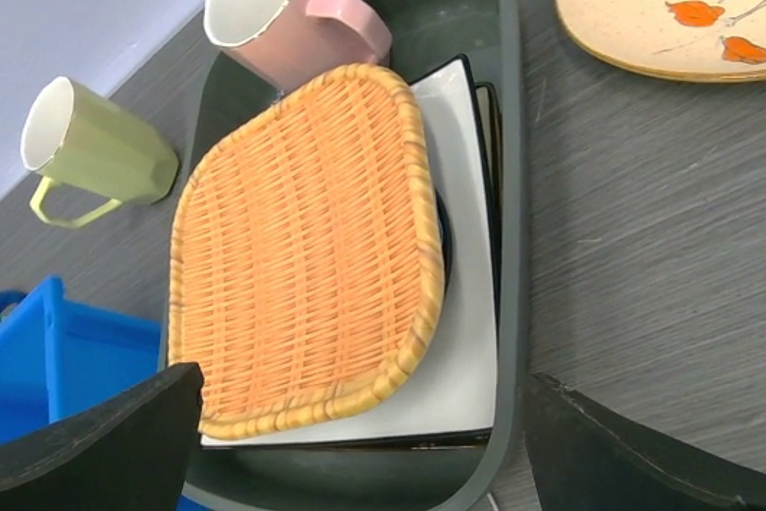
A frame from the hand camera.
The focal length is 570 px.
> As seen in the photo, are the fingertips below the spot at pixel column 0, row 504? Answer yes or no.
No
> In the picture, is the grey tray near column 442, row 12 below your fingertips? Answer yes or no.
No
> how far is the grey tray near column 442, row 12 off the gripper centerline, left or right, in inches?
2.0 in to the right
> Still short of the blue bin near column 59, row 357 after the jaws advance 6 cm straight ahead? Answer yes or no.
Yes
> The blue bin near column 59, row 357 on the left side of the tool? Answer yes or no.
Yes
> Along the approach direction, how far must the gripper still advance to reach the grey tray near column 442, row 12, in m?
0.312 m
